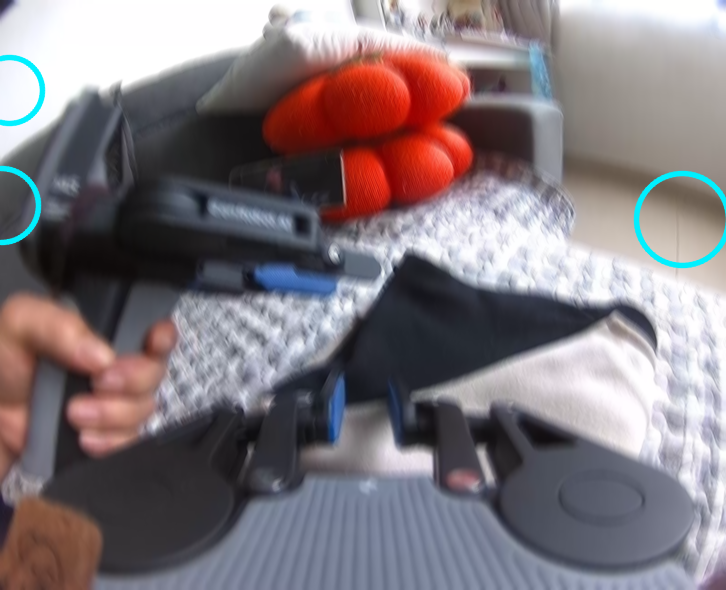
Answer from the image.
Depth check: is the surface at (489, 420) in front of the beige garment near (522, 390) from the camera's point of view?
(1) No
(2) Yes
2
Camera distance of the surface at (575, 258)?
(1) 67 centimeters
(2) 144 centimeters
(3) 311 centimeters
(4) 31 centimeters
4
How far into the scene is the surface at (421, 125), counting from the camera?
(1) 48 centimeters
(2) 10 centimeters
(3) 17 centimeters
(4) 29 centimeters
1
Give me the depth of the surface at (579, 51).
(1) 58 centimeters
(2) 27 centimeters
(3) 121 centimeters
3
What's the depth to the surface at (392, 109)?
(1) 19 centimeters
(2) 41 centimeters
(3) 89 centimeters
2
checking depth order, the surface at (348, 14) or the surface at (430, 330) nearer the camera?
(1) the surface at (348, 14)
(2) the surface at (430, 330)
2
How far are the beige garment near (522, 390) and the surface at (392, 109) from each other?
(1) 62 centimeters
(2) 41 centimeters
2
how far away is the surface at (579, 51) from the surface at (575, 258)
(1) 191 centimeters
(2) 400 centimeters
1
